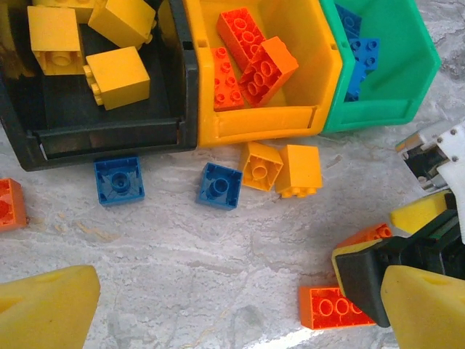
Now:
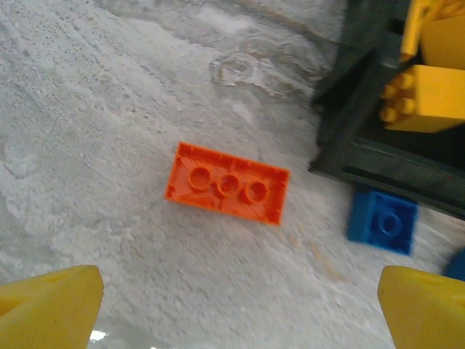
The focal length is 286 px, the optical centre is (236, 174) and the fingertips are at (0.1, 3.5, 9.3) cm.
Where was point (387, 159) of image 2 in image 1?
[73, 136]
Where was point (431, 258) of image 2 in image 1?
[187, 188]
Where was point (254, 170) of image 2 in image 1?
out of view
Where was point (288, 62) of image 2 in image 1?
out of view
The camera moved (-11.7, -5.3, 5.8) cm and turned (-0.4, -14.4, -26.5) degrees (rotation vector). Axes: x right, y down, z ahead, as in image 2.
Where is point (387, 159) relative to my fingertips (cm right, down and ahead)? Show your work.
Match in image 1: (73, 136)
Lens distortion: small
Corrected for the turn = (73, 136) rotated by (0.4, 14.4, 26.5) degrees = (186, 90)
Shift in x = 186 - 387 = -201 px
Pixels from centre = 186 - 236 = -50 px
Depth = (focal length · move right - pixels from centre · move ahead) / shift = (286 · (-11.7) - (-50) · 5.8) / (-201) = (-3346.2 - (-290)) / (-201) = -3056.2 / (-201) = 15.2 cm
Right of the camera = (x - centre x) · depth / focal length = (387 - 236) · 15.2 / 286 = 8.0 cm
Down from the camera = (y - centre y) · depth / focal length = (159 - 174) · 15.2 / 286 = -0.8 cm
Offset = (right, down, depth) - fingertips = (8.0, -0.8, 15.2) - (0.1, 3.5, 9.3) = (7.9, -4.3, 5.9) cm
Between the fingers? no
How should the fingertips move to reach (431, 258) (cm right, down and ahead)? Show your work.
Match in image 1: (187, 188)
Lens distortion: small
Corrected for the turn = (187, 188) rotated by (0.4, 14.4, 26.5) degrees = (256, 179)
Shift in x = 256 - 431 = -175 px
Pixels from centre = 256 - 236 = 20 px
Depth = (focal length · move right - pixels from centre · move ahead) / shift = (286 · (-11.7) - 20 · 5.8) / (-175) = (-3346.2 - 116) / (-175) = -3462.2 / (-175) = 19.8 cm
Right of the camera ≈ 13.8 cm
Down from the camera ≈ 5.9 cm
Offset = (right, down, depth) - fingertips = (13.8, 5.9, 19.8) - (0.1, 3.5, 9.3) = (13.7, 2.4, 10.5) cm
Between the fingers? no
